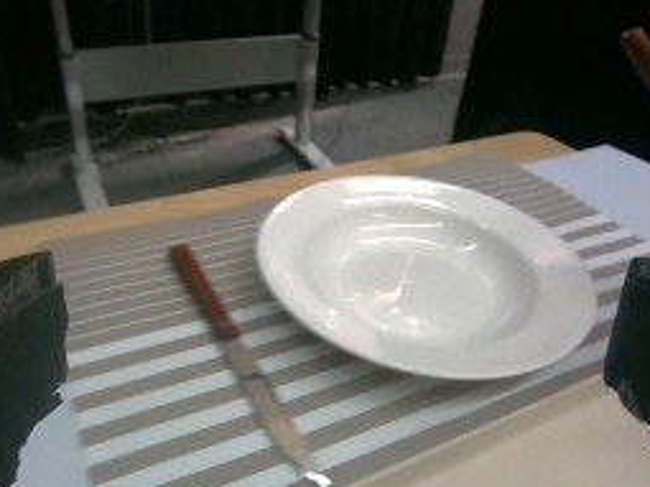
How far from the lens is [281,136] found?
6.827 ft

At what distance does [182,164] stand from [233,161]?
175 millimetres

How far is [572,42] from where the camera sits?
1240mm

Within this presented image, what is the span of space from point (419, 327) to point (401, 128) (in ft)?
6.67

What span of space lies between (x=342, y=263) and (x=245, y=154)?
1.64m

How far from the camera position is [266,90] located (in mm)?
2363

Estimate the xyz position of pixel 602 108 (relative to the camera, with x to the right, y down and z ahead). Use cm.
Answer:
(56.5, -27.6, 117.9)

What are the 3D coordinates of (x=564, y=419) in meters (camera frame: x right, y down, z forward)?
(0.128, 0.094, 0.304)

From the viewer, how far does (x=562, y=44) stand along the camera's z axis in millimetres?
1266

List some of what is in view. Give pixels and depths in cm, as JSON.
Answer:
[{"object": "plate", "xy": [424, 271], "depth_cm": 39.6}, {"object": "knife", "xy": [238, 360], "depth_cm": 31.0}]

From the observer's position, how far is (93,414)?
10.81 inches

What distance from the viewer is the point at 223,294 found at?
1.192 feet

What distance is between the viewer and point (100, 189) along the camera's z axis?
1.64 meters

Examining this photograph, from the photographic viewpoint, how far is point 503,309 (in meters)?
0.36

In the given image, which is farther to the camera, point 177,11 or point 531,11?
point 177,11

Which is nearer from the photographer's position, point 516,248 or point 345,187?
point 516,248

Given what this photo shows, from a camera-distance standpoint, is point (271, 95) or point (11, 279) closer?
point (11, 279)

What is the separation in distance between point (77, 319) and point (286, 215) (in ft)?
0.51
